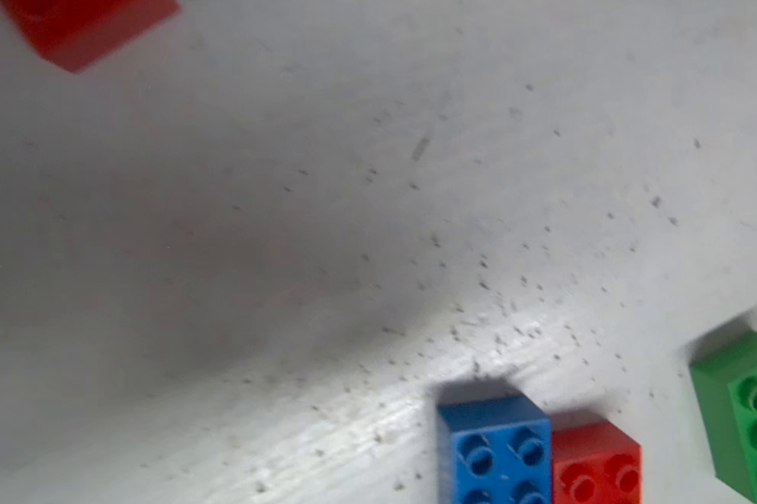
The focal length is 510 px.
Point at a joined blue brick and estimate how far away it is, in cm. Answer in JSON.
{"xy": [494, 434], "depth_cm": 15.3}
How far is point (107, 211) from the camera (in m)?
0.14
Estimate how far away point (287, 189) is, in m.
0.15
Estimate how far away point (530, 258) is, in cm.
17.1
